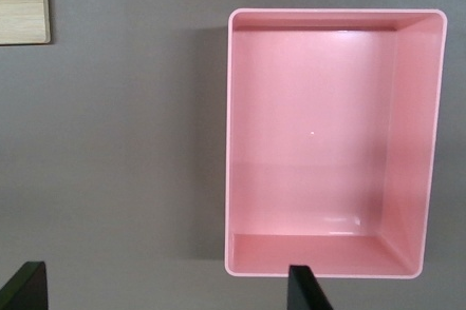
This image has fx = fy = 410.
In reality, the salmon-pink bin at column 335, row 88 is 25.9 centimeters wide.
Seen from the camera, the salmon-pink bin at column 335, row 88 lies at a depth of 56.7 centimeters.
